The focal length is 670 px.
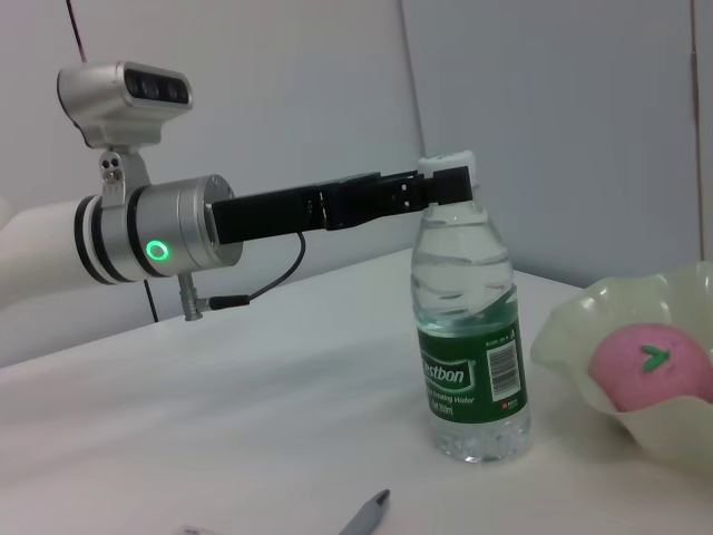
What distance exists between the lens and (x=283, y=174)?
2.694 ft

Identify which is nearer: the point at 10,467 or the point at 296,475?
the point at 296,475

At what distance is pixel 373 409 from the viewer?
48.1cm

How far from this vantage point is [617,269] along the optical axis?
61.9 centimetres

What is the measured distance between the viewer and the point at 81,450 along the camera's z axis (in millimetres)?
498

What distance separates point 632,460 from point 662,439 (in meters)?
0.039

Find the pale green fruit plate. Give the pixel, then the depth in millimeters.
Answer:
(569, 340), 431 millimeters

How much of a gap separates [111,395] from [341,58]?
474 millimetres

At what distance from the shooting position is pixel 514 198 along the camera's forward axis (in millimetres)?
730

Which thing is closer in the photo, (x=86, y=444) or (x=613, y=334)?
(x=613, y=334)

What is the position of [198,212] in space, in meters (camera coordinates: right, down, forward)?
(-0.094, -0.032, 0.383)

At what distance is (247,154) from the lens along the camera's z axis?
79.6 cm

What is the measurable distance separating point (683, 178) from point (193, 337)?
0.480m

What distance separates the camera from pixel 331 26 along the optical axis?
0.809 m

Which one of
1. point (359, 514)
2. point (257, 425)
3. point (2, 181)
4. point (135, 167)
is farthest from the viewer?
point (2, 181)

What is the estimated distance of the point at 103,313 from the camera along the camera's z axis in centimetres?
76.4

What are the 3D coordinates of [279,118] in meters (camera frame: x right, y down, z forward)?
(-0.101, -0.179, 0.803)

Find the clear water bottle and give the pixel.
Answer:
(468, 333)

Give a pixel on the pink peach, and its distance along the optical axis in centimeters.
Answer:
[650, 363], 37.3 centimeters

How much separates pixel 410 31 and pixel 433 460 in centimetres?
58.1
